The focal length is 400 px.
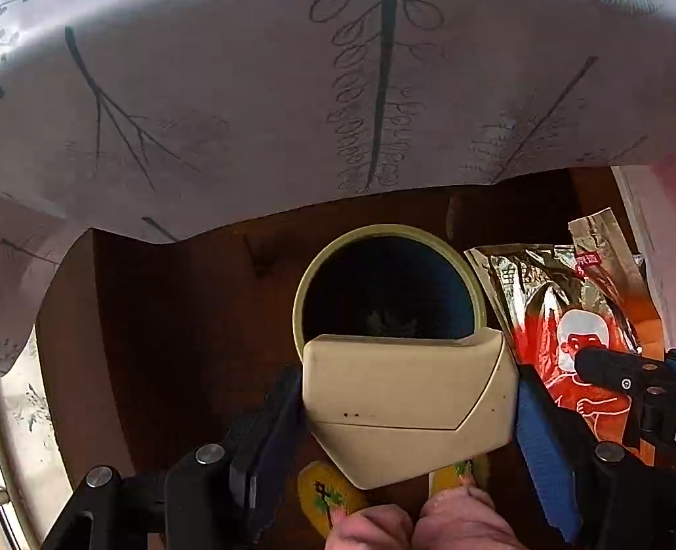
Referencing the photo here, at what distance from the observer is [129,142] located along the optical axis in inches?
4.91

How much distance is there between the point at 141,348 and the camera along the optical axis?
67.6cm

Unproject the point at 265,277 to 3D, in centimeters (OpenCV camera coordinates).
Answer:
(-13.1, 0.5, 71.4)

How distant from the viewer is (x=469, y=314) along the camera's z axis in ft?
1.59

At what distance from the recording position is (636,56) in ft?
0.37

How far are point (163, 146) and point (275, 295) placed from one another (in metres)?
0.59

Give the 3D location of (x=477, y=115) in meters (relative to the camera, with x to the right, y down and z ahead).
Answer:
(0.056, -0.067, 0.151)

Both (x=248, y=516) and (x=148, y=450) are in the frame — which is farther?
(x=148, y=450)

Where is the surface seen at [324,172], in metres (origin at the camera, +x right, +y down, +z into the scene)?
(-0.007, -0.047, 0.182)

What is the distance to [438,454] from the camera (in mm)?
104

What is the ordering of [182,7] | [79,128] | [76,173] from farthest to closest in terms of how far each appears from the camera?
[76,173] > [79,128] > [182,7]

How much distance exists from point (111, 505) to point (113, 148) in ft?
0.38

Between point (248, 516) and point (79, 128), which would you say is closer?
point (248, 516)

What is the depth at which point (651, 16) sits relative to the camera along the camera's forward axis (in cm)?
9.2

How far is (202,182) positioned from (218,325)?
1.849ft

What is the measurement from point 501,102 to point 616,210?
513 mm

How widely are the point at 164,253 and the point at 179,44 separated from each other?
67.6 centimetres

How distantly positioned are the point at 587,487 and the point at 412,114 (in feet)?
0.45

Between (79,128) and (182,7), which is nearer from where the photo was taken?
(182,7)

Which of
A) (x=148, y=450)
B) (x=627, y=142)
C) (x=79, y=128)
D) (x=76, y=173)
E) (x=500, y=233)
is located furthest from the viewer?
(x=500, y=233)

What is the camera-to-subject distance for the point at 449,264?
19.41 inches

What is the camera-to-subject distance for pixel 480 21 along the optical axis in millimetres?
102

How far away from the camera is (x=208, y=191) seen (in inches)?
7.02
